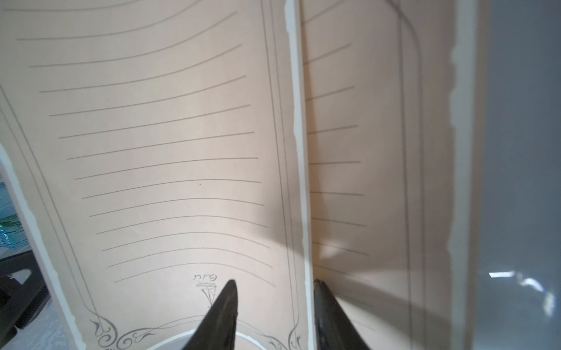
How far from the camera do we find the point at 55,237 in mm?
123

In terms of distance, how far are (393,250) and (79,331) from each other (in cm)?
20.6

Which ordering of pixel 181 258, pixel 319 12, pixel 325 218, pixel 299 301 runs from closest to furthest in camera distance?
1. pixel 319 12
2. pixel 325 218
3. pixel 299 301
4. pixel 181 258

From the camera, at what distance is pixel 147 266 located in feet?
0.464

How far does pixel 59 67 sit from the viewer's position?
105 millimetres

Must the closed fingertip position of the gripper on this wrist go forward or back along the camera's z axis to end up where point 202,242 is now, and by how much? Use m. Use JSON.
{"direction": "forward", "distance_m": 0.041}

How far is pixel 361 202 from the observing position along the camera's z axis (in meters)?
0.077

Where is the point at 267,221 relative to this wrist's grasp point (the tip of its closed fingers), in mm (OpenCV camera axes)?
(-4, -27, 14)

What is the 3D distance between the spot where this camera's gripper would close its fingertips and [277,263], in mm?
20

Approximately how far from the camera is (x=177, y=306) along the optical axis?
151 mm

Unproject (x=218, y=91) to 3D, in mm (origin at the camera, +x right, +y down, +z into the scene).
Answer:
(-28, -40, 99)

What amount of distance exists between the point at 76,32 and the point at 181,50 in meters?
0.056

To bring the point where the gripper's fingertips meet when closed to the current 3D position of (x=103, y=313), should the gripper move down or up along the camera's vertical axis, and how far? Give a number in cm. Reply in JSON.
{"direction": "down", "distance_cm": 4.1}

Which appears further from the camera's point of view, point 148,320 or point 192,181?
point 148,320

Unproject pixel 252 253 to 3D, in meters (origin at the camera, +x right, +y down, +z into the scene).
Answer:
(-0.014, 0.045, 0.123)

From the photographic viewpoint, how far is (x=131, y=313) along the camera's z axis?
14.6 cm

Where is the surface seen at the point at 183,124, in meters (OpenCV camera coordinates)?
(-0.051, -0.027, 0.112)

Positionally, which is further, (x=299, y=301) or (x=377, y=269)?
(x=299, y=301)

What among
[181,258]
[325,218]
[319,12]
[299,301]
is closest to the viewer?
[319,12]

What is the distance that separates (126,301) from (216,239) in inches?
3.28

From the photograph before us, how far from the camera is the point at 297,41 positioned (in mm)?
74

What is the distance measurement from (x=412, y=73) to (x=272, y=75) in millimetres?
50

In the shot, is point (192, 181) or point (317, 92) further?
point (192, 181)

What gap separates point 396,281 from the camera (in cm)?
7.8

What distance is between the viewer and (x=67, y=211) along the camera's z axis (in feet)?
0.404

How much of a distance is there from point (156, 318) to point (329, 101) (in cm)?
18.8

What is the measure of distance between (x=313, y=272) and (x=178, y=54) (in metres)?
0.126
